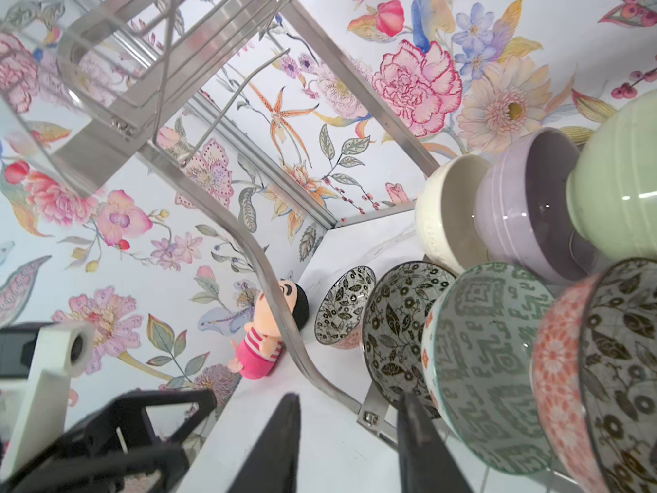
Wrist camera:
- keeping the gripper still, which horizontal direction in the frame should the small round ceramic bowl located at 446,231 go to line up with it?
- left
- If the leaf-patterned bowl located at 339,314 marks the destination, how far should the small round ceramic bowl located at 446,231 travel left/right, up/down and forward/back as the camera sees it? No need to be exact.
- left: 4 inches / down: 5 inches / forward: 9 inches
